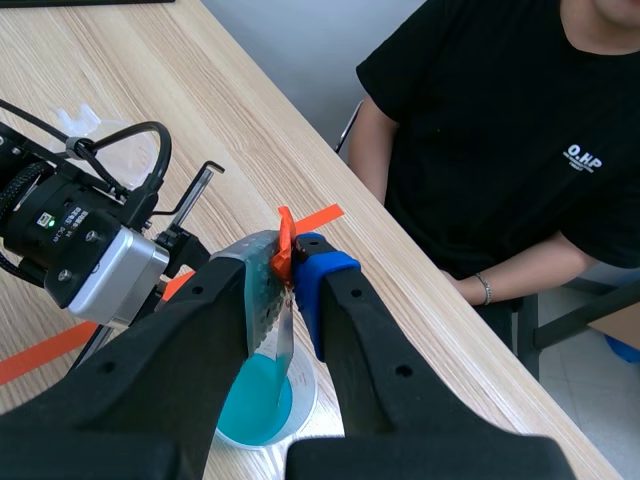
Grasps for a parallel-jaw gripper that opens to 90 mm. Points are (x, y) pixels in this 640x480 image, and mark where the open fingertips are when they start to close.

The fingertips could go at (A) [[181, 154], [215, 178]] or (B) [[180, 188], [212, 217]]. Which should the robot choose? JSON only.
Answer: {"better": "B", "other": "finger_hits_object"}

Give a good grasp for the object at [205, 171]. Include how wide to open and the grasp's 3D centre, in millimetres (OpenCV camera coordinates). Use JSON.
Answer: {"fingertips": [[180, 189], [217, 213]], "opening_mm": 33, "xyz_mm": [-94, -27, 288]}

